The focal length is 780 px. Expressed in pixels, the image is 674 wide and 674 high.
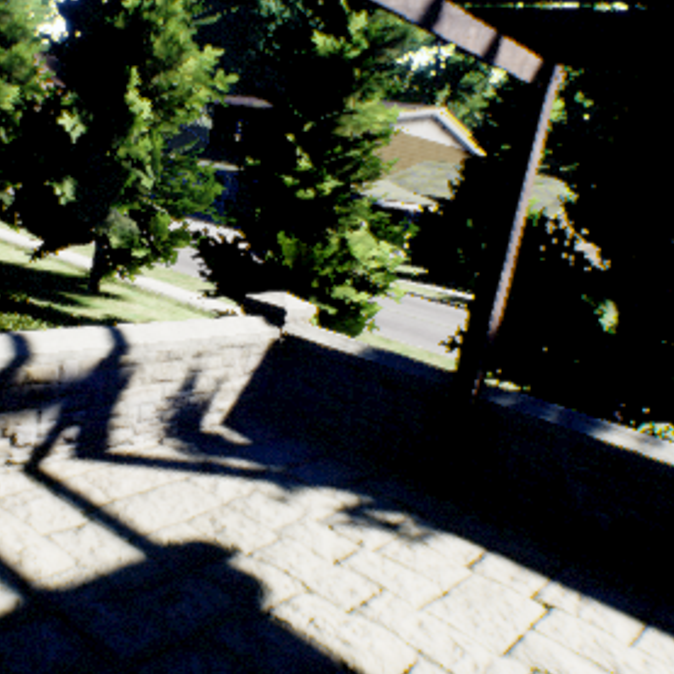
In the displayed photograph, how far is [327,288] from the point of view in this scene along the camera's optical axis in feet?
46.3

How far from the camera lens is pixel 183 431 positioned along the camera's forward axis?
5.88 m

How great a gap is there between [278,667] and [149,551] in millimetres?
994

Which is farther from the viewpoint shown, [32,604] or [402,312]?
[402,312]

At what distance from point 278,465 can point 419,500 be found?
1.00 metres

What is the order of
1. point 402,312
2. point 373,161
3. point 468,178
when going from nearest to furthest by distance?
point 373,161
point 402,312
point 468,178

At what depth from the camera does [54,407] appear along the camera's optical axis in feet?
15.3

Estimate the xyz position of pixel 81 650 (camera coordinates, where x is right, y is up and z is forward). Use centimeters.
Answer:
(-107, -130, 318)

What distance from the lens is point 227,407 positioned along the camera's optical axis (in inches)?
248

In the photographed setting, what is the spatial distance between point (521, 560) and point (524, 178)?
7.92 feet

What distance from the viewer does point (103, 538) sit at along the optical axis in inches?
161

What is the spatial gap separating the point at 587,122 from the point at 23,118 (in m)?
72.6

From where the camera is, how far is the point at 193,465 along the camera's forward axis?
534cm

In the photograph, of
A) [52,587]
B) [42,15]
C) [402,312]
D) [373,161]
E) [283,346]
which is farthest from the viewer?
[402,312]

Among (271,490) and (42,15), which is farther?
(42,15)

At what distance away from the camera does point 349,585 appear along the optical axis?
435cm

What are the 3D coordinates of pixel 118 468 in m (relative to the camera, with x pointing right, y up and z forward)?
(-1.45, -0.86, 4.97)

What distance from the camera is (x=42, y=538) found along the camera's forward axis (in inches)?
154

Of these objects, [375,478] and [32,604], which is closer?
[32,604]

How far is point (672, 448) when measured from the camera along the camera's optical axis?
5.38m

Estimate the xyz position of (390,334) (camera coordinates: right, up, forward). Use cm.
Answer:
(116, 11, 2034)

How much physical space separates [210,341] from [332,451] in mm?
1327

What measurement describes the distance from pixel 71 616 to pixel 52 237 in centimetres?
1462
